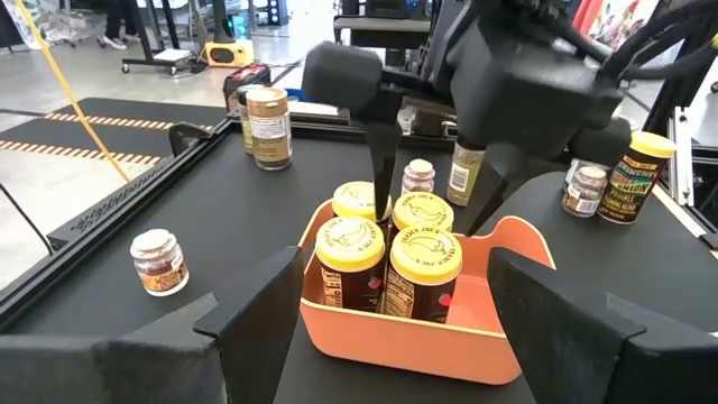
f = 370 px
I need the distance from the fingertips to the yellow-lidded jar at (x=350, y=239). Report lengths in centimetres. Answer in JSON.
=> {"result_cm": 15}
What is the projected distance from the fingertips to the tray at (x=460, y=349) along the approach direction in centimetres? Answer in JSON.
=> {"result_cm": 11}
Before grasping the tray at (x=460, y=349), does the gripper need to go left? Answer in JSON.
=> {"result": false}
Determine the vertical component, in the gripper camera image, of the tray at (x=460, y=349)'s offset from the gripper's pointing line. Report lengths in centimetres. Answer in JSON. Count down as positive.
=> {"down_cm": 12}
